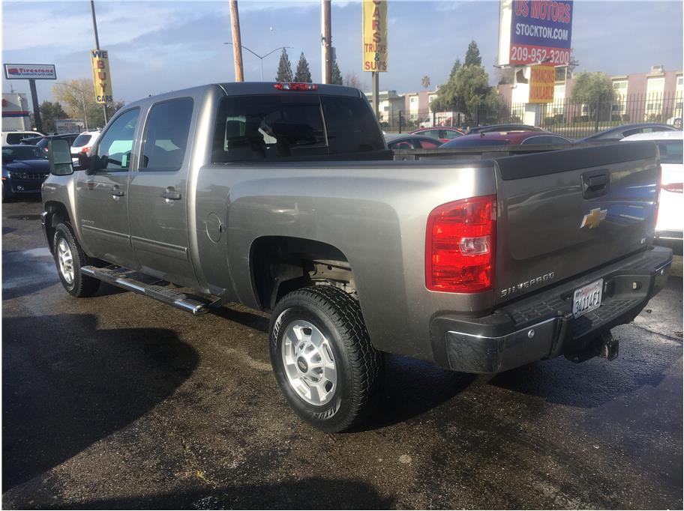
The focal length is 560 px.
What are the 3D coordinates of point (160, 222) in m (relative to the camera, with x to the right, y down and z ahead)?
(-1.37, -0.25, 4.22)

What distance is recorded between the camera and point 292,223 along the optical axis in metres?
3.16

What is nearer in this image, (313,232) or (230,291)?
(313,232)

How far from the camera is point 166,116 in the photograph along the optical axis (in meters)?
4.37

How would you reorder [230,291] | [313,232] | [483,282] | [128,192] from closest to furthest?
[483,282]
[313,232]
[230,291]
[128,192]

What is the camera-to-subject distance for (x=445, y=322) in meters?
2.61

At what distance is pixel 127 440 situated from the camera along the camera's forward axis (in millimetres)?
3264

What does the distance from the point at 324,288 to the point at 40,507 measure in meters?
1.79

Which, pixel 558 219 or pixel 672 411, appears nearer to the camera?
pixel 558 219

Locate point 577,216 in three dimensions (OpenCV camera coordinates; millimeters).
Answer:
(1221, -204, 2906)

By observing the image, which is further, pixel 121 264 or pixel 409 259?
pixel 121 264

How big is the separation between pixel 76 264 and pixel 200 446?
3402 mm

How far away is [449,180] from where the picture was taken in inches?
98.1

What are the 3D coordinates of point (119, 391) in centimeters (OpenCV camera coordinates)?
(-154, 94, 389)

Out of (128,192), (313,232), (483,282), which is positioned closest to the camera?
(483,282)

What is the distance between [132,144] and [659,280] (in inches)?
160

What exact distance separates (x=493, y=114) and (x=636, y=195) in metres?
31.4

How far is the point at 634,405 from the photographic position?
3.55 meters

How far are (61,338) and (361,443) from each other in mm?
3181

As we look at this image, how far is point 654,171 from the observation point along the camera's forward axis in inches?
139

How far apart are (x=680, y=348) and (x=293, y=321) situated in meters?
3.19

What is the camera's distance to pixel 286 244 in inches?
136

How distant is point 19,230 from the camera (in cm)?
1127
